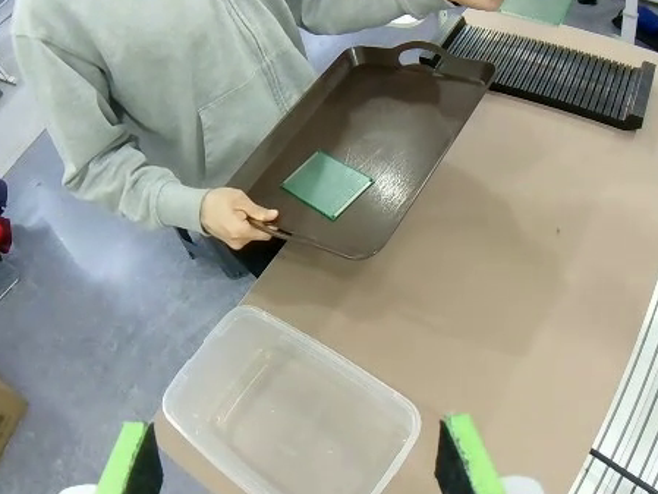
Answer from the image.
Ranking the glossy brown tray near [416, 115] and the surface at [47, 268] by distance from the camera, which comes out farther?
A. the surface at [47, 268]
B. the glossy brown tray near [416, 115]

A. the surface at [47, 268]

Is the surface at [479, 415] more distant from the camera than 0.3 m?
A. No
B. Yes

B. Yes

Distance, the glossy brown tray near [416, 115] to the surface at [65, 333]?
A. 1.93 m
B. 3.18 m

A. 1.93 m

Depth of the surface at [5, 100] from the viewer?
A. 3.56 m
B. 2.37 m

A. 3.56 m

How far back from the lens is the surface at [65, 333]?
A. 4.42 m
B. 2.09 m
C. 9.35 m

B. 2.09 m

